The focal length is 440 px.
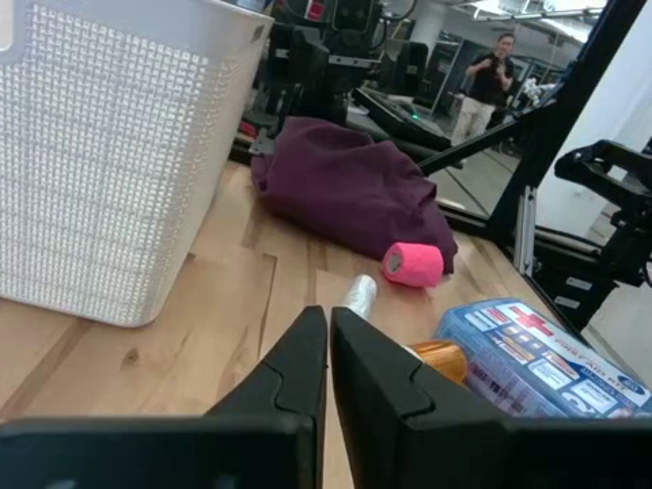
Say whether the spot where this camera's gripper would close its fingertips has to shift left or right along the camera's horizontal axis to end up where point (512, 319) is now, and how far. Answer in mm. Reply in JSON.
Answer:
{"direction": "right", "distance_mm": 171}

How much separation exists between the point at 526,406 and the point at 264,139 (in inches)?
20.34

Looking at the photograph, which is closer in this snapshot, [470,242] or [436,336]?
[436,336]

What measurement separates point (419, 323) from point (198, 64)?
32.4 centimetres

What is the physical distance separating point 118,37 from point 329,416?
0.242 m

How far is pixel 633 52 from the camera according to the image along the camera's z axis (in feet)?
11.387

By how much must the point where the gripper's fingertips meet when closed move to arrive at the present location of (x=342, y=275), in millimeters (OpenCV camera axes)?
(16, 12, 364)

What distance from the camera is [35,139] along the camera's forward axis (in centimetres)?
22.0

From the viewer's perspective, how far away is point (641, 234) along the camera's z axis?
0.793m

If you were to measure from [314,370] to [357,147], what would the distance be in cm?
49.2

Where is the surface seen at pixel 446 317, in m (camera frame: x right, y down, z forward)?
(0.106, 0.065, 0.402)

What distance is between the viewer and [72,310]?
276 millimetres

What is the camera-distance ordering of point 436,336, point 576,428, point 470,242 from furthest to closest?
point 470,242 > point 436,336 > point 576,428

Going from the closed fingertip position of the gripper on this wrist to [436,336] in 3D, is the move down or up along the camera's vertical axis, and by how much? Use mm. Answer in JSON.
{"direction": "down", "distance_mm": 63}

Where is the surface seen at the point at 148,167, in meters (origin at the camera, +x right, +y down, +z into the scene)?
(-0.097, -0.042, 0.234)

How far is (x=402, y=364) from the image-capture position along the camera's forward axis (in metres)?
0.075

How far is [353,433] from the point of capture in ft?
0.272

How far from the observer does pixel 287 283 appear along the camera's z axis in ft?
1.370

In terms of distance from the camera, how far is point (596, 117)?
369.3 cm

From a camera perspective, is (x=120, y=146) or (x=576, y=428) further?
(x=120, y=146)

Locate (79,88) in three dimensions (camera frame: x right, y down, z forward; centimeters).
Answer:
(-12.3, -7.8, 21.0)

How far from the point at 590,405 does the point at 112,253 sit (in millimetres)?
351

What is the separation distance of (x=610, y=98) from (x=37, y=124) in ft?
14.064

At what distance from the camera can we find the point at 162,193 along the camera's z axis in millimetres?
243

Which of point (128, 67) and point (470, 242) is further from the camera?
point (470, 242)

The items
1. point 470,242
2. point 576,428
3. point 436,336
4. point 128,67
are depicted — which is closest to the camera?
point 576,428

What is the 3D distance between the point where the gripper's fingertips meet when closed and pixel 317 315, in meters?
0.013
